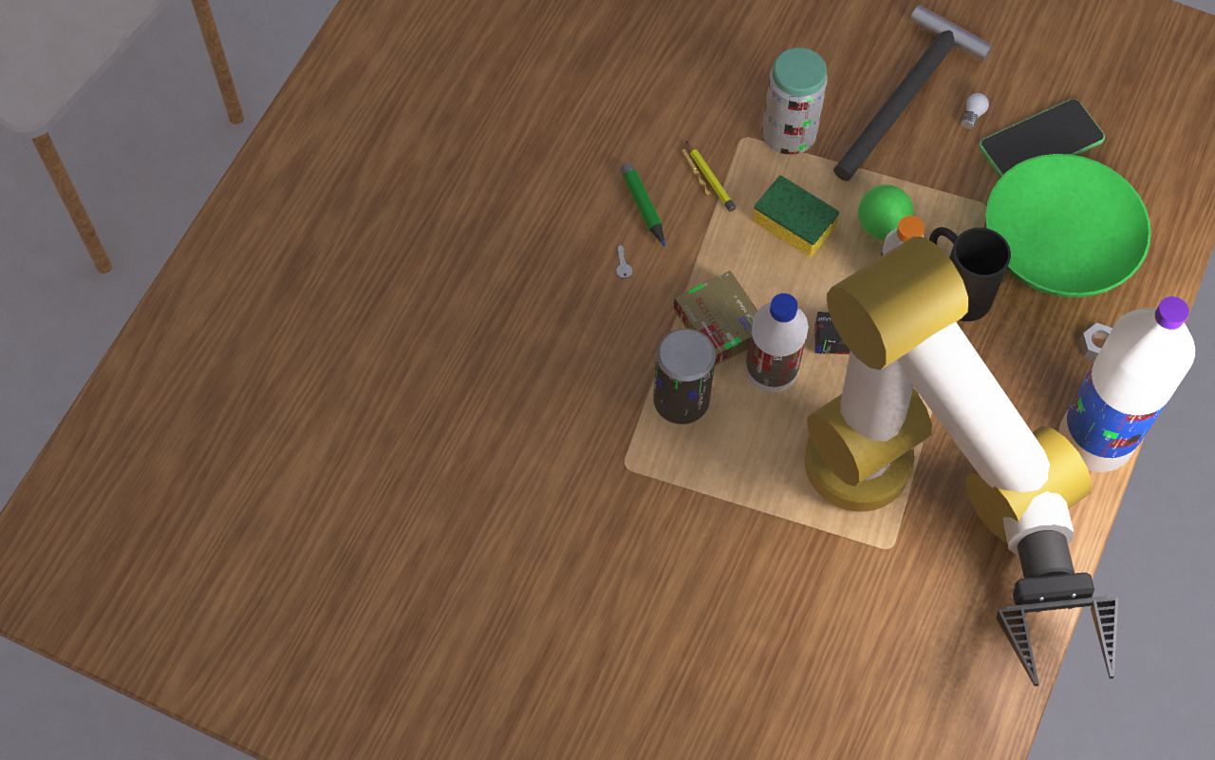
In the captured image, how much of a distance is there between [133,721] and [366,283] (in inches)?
41.25

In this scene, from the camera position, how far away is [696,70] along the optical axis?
231.3 cm

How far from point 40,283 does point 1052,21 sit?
1822mm

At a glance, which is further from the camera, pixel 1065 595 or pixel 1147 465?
pixel 1147 465

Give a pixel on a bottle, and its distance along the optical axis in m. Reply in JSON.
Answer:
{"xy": [776, 344], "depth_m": 2.009}

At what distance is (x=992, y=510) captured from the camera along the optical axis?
1.985 metres

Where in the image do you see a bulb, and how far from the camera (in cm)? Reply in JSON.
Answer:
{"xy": [974, 109], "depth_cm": 226.2}

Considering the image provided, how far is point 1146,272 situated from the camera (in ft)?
7.173

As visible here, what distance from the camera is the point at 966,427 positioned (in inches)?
72.84

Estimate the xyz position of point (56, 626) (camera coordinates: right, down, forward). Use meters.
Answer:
(-0.606, 0.271, 1.981)

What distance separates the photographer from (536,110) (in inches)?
89.95

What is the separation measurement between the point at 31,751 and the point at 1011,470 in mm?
1687

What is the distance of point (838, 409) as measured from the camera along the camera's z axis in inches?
76.53

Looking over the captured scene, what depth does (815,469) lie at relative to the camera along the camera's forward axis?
79.90 inches

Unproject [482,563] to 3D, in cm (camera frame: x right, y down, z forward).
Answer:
(-14.0, 20.6, 201.6)

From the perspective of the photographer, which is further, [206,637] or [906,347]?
[206,637]

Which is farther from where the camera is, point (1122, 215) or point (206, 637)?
point (1122, 215)

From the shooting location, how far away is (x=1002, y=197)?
86.41 inches

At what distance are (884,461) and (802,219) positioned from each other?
36.4 cm
